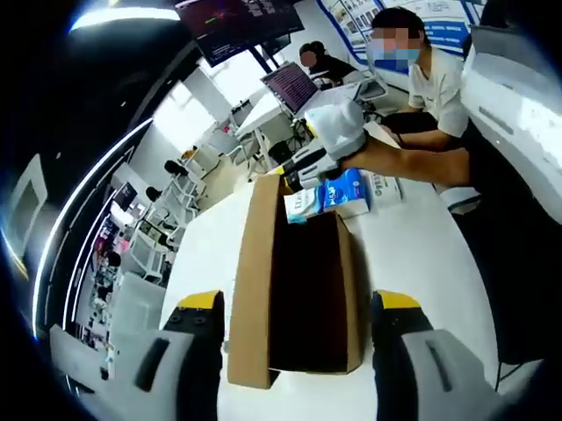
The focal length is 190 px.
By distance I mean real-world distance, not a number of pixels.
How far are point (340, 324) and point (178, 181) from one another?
3.639 meters

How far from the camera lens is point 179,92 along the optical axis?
3466mm

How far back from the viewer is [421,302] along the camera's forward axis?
9.53 inches

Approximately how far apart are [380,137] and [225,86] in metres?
4.786

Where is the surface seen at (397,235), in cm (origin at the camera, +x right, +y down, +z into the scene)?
(21.6, 4.7, 34.7)

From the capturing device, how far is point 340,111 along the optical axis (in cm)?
19.2

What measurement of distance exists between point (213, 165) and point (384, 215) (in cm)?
494.5

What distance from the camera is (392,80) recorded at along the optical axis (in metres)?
2.421

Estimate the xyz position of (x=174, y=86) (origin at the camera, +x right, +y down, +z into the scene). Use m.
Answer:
(-3.221, -3.382, 3.288)

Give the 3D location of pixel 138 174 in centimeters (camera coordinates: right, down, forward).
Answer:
(-492.0, -119.4, 419.2)

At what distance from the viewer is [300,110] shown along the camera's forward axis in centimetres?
76.5

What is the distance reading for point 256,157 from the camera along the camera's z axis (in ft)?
8.900

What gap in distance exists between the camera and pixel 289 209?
47.9 centimetres

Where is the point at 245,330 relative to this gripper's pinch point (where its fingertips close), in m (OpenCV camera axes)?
(-0.043, 0.058, 0.018)

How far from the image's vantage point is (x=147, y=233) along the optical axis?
3.127 meters

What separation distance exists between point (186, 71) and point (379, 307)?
5.538 metres

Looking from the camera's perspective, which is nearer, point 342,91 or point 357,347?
point 357,347

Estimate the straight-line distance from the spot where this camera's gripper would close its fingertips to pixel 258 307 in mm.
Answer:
58

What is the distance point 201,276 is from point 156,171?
5.651 metres

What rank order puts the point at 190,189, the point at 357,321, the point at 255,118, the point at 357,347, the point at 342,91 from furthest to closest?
the point at 190,189 → the point at 255,118 → the point at 342,91 → the point at 357,321 → the point at 357,347

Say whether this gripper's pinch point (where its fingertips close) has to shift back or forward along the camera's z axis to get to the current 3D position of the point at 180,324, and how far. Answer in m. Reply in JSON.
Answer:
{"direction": "back", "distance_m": 0.061}

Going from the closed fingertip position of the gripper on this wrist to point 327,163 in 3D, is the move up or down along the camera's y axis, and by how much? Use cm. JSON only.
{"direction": "up", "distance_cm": 12.0}

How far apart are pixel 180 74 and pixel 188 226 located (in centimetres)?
475.6

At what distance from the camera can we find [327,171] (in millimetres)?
261

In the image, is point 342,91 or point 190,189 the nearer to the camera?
point 342,91

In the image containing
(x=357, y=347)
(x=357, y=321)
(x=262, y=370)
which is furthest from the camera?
(x=357, y=321)

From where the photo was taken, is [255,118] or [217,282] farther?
[255,118]
